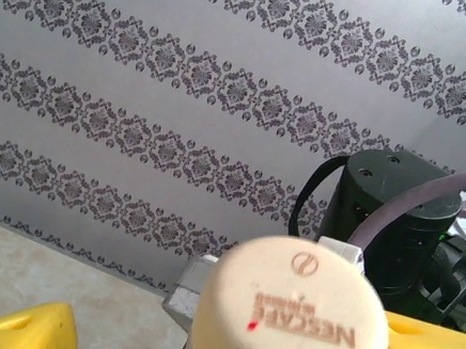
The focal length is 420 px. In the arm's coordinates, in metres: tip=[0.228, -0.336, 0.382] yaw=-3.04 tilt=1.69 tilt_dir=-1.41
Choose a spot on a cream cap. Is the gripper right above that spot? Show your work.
Cream cap: at (292, 326)
Going straight down, the gripper lands: below the picture
Offset right in the picture ≈ 0.005 m
Offset up in the picture ≈ -0.024 m, after correcting for the viewing angle (in raw pixels, the point is above the landing spot)
Picture right, in the arm's axes = (cos(yaw), sin(yaw)) = (cos(-3.04), sin(-3.04)) = (-0.995, -0.101)
Picture up, in the arm's axes = (-sin(yaw), cos(yaw)) = (0.101, -0.995)
Move = offset right * picture right + offset up * picture up = 0.005 * (-0.995, -0.101) + (-0.024) * (0.101, -0.995) = (-0.007, 0.023) m
Target = tip + move = (0.228, -0.336) + (-0.007, 0.023) = (0.221, -0.313) m
Distance to move = sqrt((-0.007)^2 + 0.023^2) = 0.024 m
Lined up (within 0.02 m)? 0.024 >= 0.02, so no
